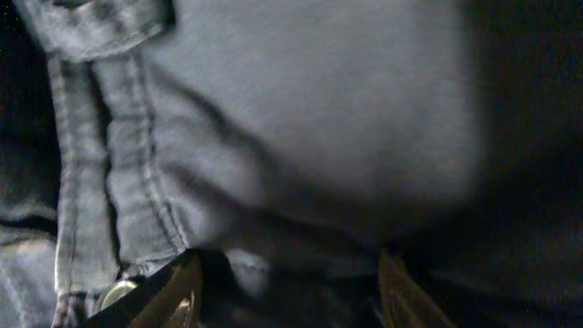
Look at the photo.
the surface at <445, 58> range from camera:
3 inches
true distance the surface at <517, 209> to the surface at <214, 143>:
3 inches
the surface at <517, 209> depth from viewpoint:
3 inches
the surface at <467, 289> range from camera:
3 inches
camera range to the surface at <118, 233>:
4 inches
